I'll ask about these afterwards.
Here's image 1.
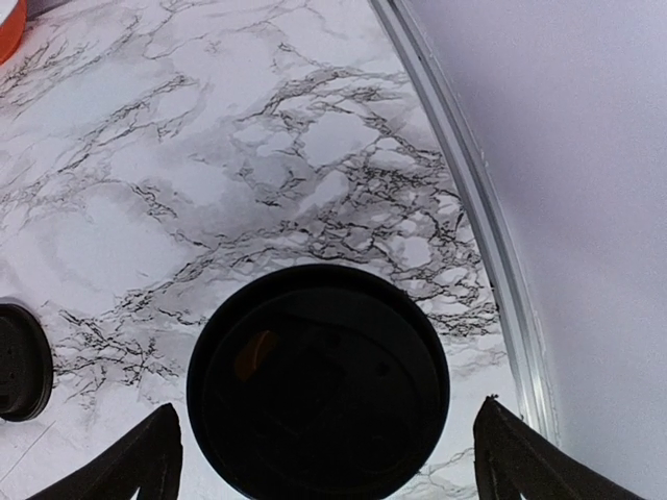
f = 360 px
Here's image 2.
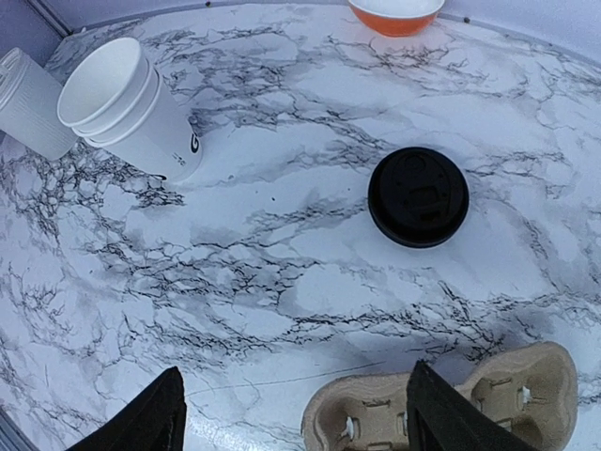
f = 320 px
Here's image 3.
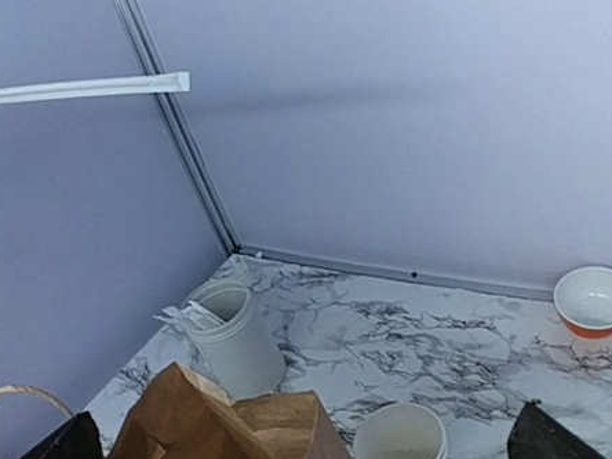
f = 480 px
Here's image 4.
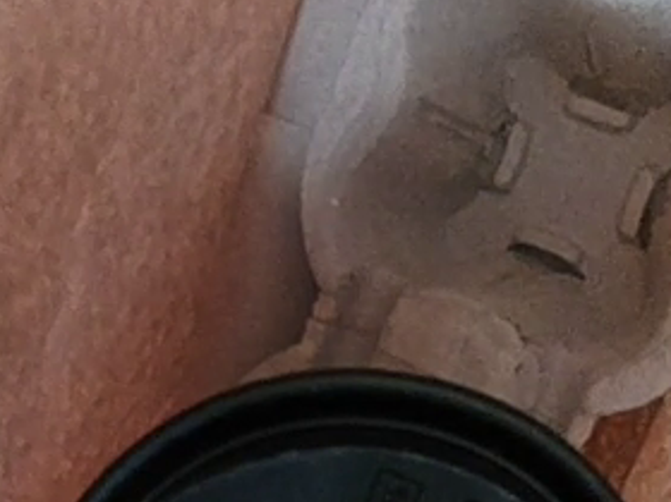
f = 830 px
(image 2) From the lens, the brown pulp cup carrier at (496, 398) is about 205 millimeters away.
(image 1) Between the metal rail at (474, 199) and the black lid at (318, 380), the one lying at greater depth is the metal rail.
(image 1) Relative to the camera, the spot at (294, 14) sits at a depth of 275 millimeters.
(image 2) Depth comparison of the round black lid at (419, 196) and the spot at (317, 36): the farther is the spot at (317, 36).
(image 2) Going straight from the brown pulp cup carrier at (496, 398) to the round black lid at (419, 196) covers 185 millimeters.
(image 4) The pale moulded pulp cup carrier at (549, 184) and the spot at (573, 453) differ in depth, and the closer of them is the spot at (573, 453).
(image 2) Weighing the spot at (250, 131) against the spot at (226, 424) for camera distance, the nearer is the spot at (226, 424).
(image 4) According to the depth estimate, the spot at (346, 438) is 91 millimeters from the camera.
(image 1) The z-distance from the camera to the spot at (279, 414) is 97 millimeters.
